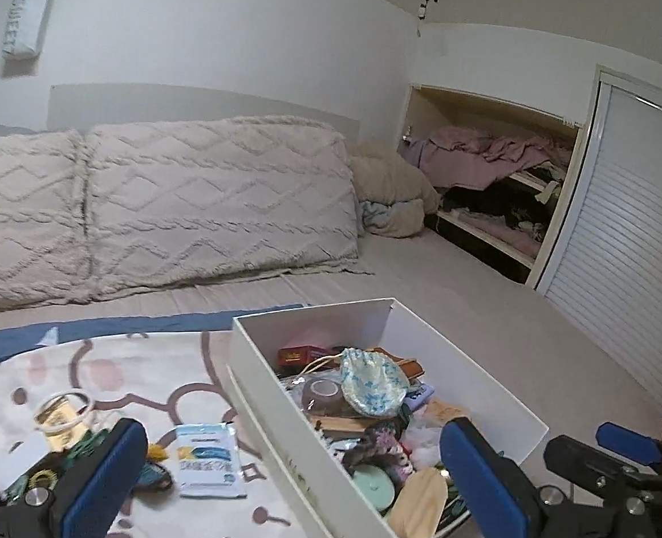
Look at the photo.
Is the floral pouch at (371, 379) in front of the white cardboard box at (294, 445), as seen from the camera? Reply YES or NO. NO.
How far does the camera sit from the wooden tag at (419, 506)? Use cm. 25.1 cm.
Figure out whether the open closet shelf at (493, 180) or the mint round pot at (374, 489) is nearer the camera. The mint round pot.
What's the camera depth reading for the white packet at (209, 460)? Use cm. 30.2 cm.
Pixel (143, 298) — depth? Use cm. 57.0 cm.
